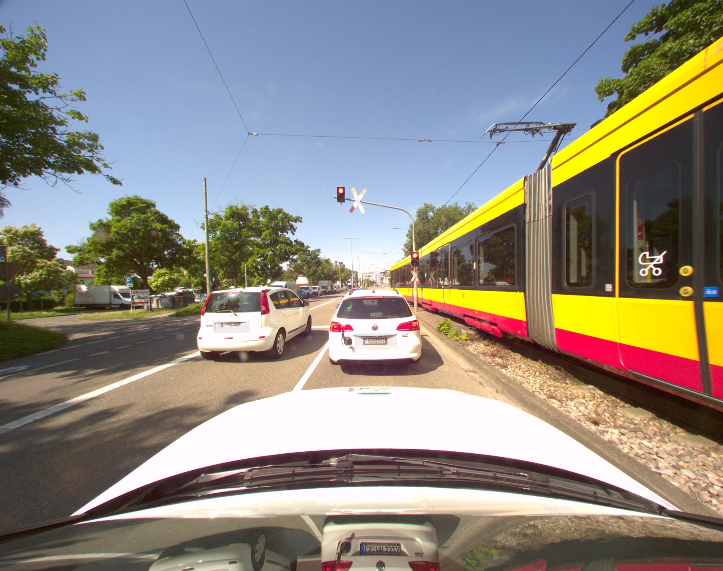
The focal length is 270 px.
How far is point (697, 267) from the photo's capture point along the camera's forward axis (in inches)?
92.9

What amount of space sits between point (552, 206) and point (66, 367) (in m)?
9.81

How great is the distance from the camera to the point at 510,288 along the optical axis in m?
5.34

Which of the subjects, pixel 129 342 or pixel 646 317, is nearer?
pixel 646 317

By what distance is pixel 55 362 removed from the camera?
657cm

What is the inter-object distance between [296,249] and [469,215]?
28.5 m

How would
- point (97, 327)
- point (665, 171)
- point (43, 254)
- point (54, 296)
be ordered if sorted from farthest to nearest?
point (54, 296) → point (43, 254) → point (97, 327) → point (665, 171)

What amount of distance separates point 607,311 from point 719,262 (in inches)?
109

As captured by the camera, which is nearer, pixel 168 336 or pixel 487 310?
pixel 487 310

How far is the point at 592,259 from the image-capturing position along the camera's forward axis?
3360 mm

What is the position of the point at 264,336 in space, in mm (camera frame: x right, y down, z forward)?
(-2031, 1047, 5407)

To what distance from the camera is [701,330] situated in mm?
2243

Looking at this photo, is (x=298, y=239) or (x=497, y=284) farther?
(x=298, y=239)

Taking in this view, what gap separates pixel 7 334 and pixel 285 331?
363 inches

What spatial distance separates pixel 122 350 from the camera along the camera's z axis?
731 cm

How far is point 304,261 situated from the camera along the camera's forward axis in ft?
181

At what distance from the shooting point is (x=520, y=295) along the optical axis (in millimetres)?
4959

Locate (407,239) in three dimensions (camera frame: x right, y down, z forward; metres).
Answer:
(9.17, -9.67, 60.42)

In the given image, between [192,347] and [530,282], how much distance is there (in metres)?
7.95

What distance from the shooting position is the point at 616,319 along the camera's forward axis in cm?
302

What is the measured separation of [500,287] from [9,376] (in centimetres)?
1031

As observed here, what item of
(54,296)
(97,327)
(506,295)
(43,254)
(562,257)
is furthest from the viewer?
(54,296)

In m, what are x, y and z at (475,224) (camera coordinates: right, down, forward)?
(2.79, -1.50, 6.96)
